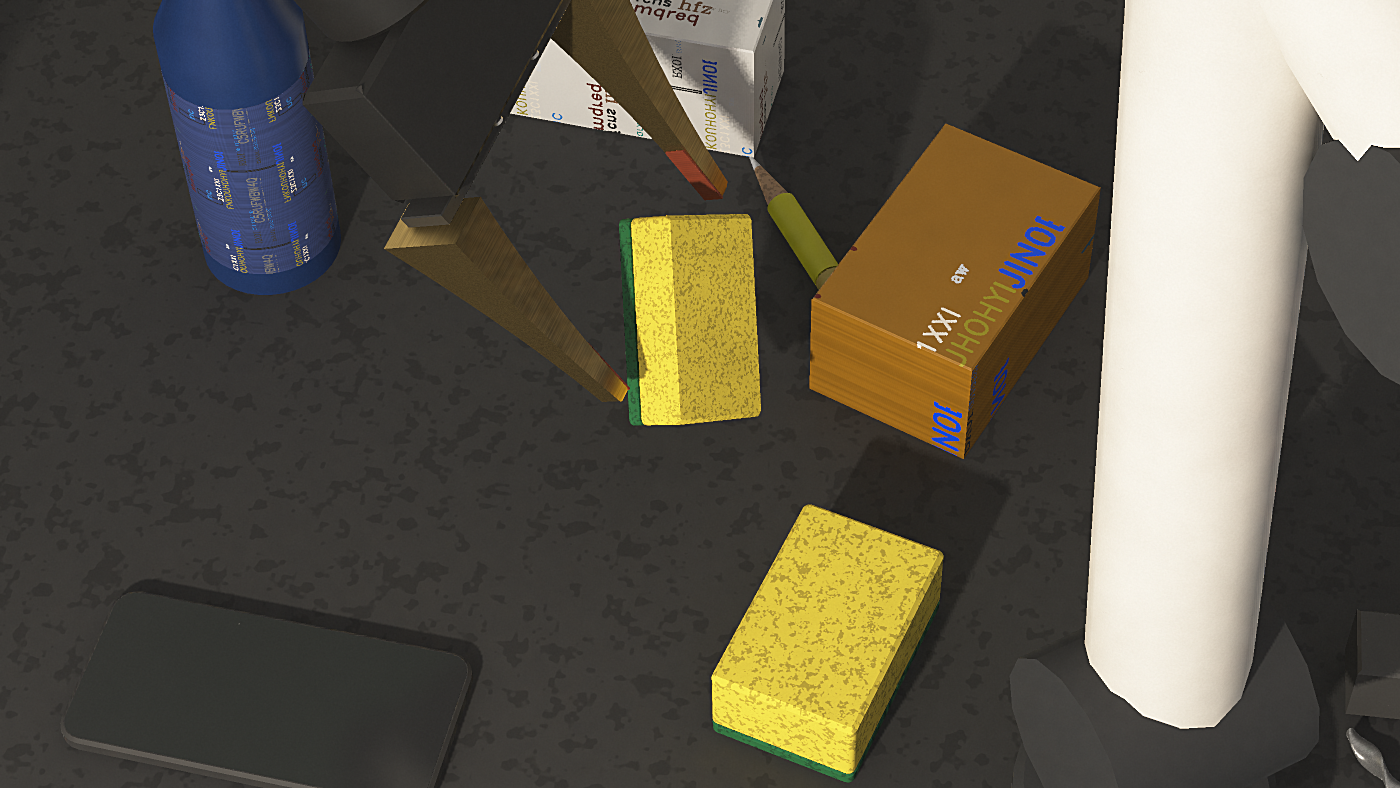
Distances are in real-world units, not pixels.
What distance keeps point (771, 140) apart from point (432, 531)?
0.277 m

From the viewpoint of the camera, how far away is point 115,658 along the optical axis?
1184mm

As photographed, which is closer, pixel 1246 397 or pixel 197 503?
pixel 1246 397

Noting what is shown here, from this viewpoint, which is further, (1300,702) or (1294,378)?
(1294,378)

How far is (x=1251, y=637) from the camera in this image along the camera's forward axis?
3.316ft

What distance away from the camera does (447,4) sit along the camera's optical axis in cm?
106.2

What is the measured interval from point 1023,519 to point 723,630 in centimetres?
14.3

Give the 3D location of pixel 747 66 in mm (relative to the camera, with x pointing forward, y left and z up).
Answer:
(1320, -22, 153)

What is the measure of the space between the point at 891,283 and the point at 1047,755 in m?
0.252

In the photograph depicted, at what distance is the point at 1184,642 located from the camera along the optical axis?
0.986 meters

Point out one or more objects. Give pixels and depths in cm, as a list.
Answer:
- box [952, 289]: 123.1 cm
- marker [796, 228]: 132.1 cm

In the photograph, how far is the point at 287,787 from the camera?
114.7 cm

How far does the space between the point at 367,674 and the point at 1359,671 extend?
406 millimetres

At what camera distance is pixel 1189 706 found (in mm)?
1013

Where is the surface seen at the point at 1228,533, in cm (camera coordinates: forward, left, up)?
(94.7, -17.7, -4.7)

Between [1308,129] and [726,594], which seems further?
[726,594]

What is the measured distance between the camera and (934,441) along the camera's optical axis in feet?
4.115

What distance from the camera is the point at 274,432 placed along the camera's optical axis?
126.8 cm
